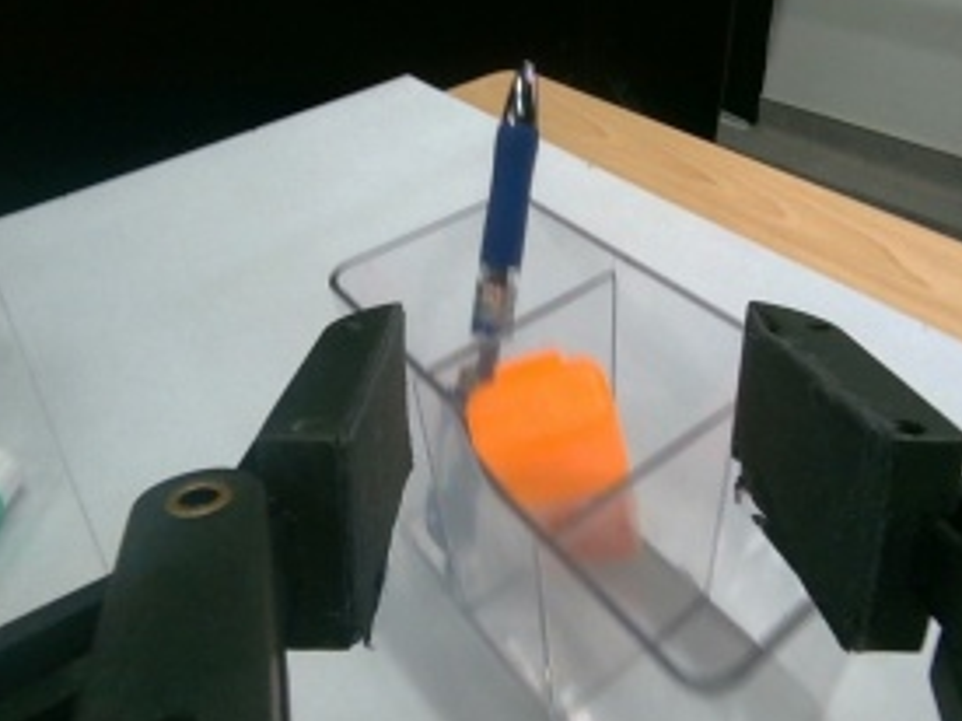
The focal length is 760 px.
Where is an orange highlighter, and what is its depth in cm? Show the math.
Position in the image: (540, 411)
Edge pixels: (496, 476), (624, 444)
Size in the image = √((624 - 496)² + (476 - 444)²) = 132 px
Real size ≈ 2.4 cm
Distance = focal length × real size / size in the image = 760 × 2.4 / 132 = 13.8 cm
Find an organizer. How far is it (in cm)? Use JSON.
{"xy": [634, 656], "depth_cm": 13.0}
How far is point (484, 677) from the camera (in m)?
0.21
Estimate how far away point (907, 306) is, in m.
0.35
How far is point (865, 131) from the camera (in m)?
1.70
